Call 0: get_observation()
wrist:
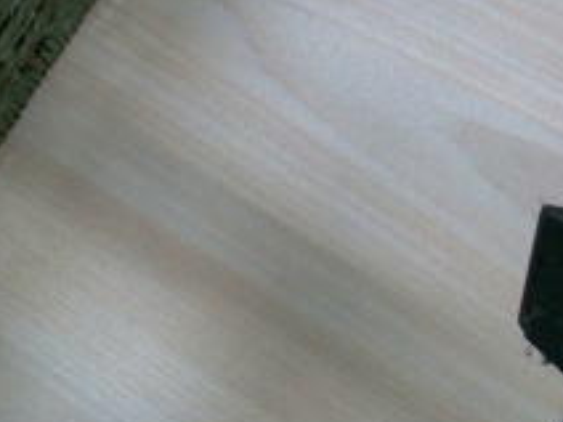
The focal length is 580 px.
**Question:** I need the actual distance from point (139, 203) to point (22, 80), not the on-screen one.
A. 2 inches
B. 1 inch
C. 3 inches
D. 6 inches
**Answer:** A

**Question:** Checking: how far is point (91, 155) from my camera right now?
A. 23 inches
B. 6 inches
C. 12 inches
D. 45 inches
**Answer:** B

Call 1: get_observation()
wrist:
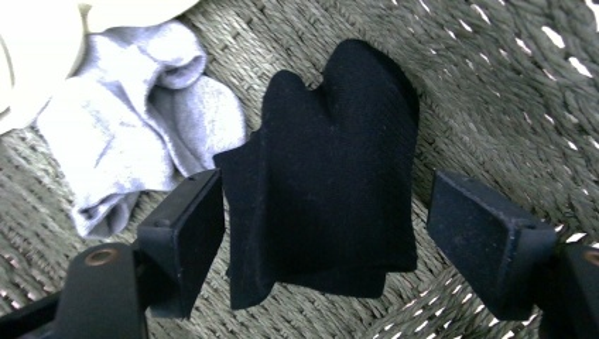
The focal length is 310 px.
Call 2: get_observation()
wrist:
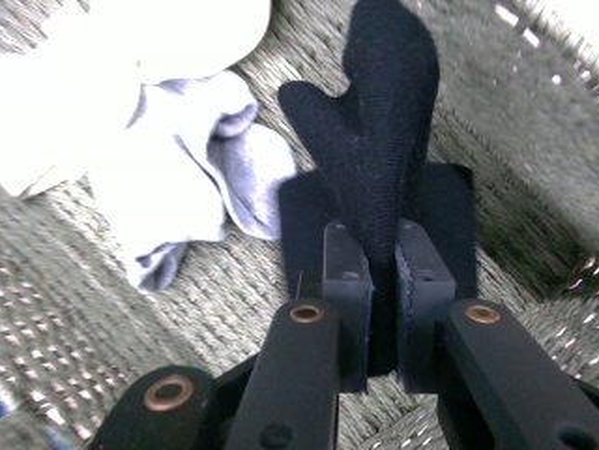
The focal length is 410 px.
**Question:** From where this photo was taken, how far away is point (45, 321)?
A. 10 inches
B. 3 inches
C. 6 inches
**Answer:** A

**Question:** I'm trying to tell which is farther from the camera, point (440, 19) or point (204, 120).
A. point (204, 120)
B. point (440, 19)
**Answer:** A

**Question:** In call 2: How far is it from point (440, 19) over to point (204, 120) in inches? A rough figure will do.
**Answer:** 4 inches

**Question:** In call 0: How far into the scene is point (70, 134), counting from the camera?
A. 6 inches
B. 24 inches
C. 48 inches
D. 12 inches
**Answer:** A

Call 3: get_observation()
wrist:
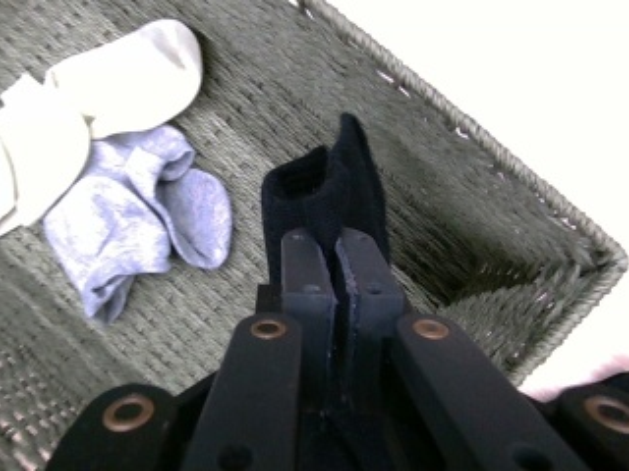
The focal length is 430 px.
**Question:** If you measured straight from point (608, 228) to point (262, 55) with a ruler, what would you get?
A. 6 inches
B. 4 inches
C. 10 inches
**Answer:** C

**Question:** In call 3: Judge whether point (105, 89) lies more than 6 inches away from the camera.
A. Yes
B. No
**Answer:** A

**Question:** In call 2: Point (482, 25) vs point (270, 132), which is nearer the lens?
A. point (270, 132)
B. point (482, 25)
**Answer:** B

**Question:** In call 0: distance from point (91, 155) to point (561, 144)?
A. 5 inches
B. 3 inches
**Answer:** A

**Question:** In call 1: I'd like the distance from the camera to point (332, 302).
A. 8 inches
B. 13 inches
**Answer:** A

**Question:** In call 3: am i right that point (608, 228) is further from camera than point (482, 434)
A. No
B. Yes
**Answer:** B

